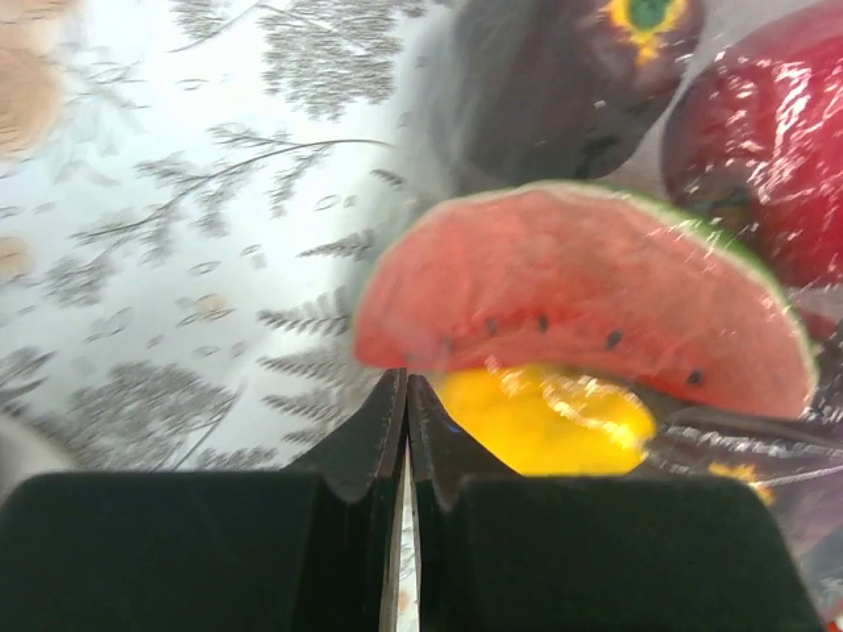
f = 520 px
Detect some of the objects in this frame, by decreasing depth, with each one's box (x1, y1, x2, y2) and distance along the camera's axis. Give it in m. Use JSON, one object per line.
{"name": "yellow plastic toy", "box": [433, 365, 656, 475], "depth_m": 0.167}
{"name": "toy watermelon slice", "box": [354, 182, 817, 419], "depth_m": 0.152}
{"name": "dark purple toy eggplant", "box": [436, 0, 705, 195], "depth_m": 0.146}
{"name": "clear plastic bag", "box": [356, 0, 843, 618], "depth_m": 0.143}
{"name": "red toy apple", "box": [663, 0, 843, 287], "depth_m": 0.131}

